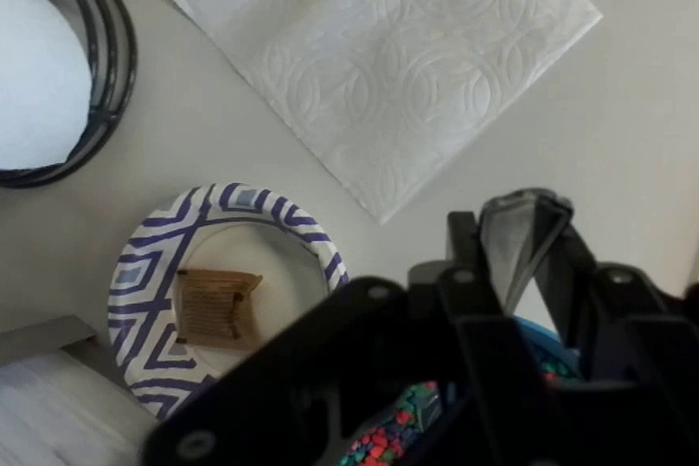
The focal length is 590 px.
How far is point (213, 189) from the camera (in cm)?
34.3
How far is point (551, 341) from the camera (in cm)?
27.8
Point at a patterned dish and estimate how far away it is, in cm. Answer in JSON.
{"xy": [228, 226], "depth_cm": 36.3}
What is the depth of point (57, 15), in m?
0.346
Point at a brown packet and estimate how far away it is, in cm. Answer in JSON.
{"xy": [214, 299], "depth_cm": 35.9}
